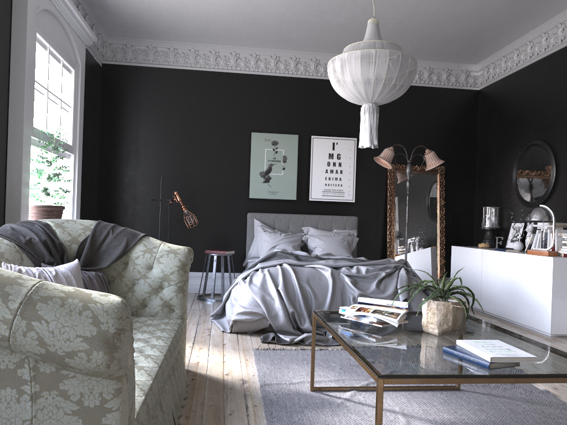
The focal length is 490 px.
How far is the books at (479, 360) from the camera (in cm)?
227.9
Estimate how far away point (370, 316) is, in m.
3.010
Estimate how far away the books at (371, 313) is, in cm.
303.4
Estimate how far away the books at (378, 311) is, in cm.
296.5
